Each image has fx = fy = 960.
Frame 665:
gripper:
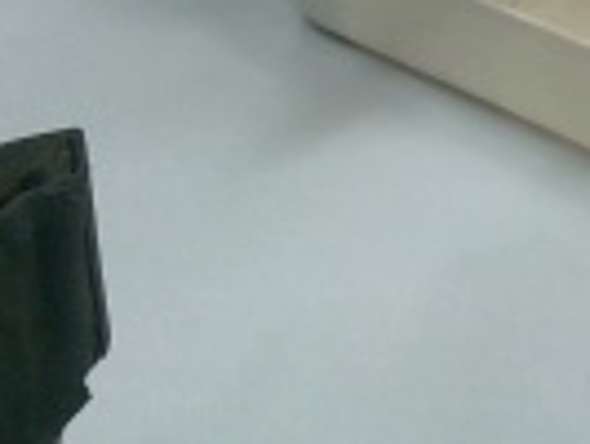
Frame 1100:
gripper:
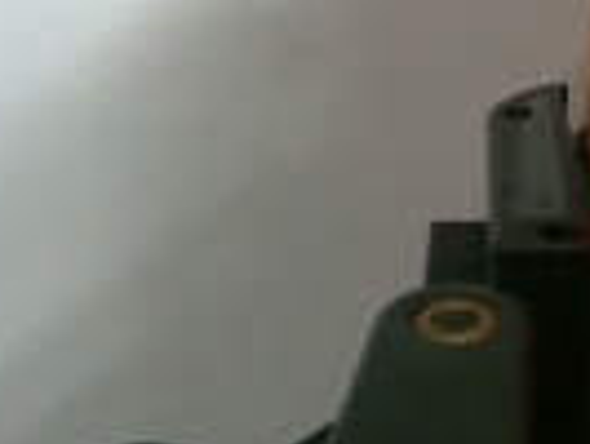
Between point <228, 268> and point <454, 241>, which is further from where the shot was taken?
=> Point <228, 268>.
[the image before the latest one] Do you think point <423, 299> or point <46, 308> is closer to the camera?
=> Point <46, 308>.
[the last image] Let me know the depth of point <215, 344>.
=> 12.3 cm.
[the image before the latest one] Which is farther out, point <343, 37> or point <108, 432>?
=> Point <343, 37>.
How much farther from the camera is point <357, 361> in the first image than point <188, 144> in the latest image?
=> 15.1 cm.
